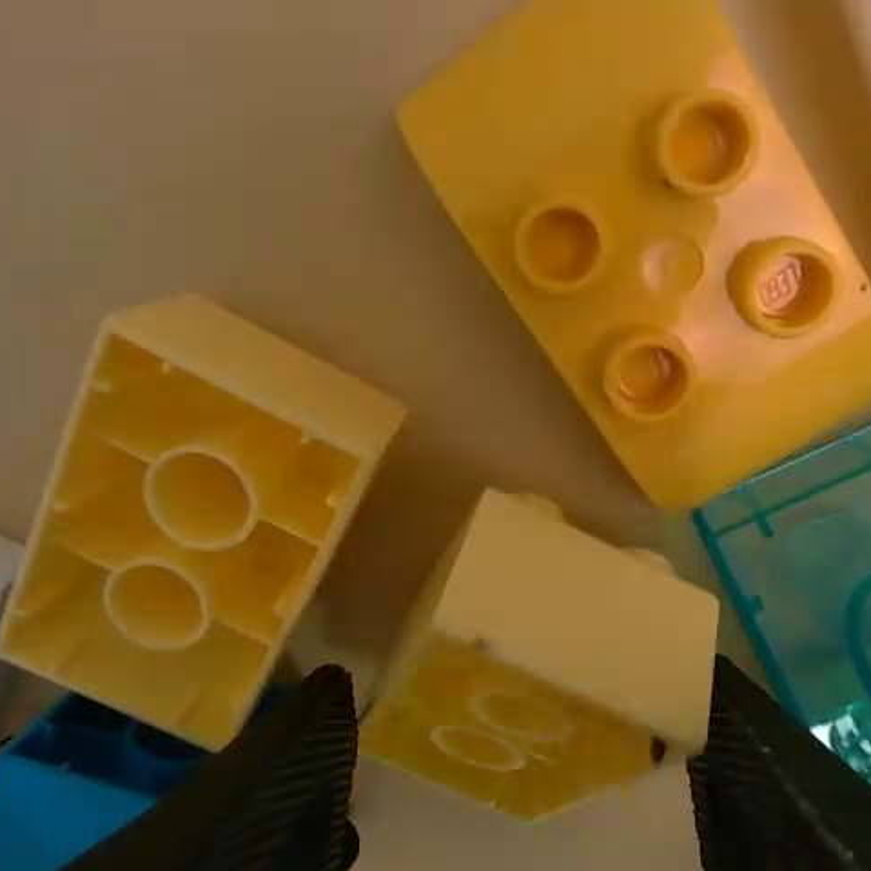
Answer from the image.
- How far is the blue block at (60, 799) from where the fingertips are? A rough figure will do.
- 6 centimetres
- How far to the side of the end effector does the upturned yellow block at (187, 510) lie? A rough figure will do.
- left by 4 centimetres
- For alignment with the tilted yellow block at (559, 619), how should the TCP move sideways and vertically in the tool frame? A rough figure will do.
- right by 0 centimetres, up by 2 centimetres
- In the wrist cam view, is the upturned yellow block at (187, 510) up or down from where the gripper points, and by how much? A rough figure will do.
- up by 3 centimetres
